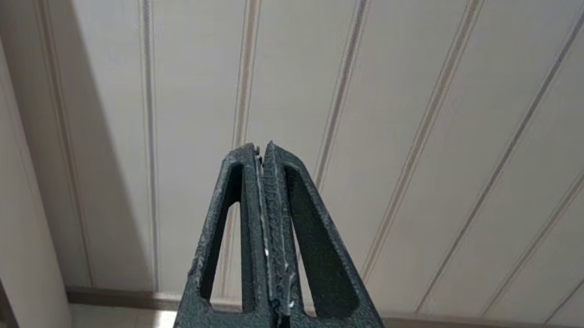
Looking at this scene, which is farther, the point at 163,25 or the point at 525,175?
the point at 525,175

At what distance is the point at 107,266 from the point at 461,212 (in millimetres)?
559

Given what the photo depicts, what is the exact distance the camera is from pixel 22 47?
55.8 centimetres

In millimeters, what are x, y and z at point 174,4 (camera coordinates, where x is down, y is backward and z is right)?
(-175, -535, -129)

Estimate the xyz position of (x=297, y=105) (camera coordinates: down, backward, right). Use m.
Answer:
(-0.071, -0.614, 0.003)

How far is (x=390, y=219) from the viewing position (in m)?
0.728

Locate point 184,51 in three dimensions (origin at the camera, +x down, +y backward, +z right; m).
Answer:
(-0.131, -0.570, -0.127)

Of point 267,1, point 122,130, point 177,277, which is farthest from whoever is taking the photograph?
point 177,277

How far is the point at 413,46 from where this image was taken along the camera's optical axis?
56.9cm

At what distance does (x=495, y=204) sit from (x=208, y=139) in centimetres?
39.3

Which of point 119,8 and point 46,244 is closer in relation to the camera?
point 119,8

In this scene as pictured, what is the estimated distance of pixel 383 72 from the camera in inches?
23.16

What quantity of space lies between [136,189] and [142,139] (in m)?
0.093

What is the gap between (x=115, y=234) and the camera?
76.0 cm

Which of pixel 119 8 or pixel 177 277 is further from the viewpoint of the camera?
pixel 177 277

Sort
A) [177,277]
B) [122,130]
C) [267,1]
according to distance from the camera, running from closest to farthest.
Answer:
[267,1] < [122,130] < [177,277]

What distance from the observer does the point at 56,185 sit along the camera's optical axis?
27.20 inches

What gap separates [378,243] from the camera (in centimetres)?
76.1

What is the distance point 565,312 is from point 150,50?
2.475ft

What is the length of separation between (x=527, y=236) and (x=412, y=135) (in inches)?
9.77

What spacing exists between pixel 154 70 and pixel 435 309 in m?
0.594

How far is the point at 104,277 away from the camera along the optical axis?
82.8cm

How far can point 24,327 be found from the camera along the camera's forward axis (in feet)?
2.059
